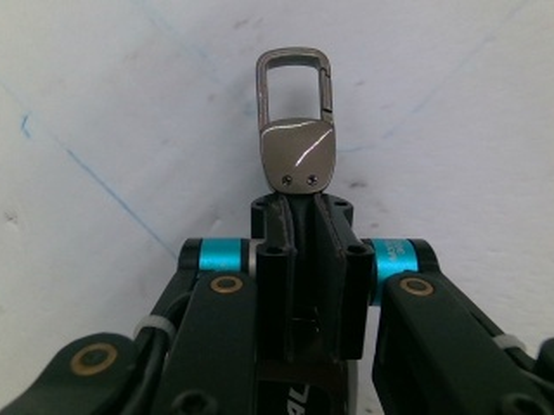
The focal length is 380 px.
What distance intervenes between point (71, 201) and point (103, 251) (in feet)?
0.067

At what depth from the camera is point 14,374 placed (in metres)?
0.125

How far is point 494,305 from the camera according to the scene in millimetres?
122

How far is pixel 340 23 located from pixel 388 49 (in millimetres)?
18

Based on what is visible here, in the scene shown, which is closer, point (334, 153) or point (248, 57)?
point (334, 153)

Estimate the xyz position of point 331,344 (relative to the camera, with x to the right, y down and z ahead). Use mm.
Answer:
(11, 28, 77)

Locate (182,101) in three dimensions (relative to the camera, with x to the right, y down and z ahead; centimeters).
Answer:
(-3.2, -3.6, 12.4)

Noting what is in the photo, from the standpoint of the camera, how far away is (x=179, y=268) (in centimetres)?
8.4

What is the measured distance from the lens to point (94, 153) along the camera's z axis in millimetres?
125

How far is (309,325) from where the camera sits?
84mm

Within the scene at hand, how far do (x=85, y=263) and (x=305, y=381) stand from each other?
8.6cm

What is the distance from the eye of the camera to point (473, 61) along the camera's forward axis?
123 mm

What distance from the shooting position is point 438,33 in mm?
123

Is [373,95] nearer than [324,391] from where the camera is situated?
No

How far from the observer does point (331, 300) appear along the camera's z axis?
0.078 metres

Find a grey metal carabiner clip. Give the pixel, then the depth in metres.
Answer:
(296, 130), 0.084 metres

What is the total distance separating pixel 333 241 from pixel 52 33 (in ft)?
0.399
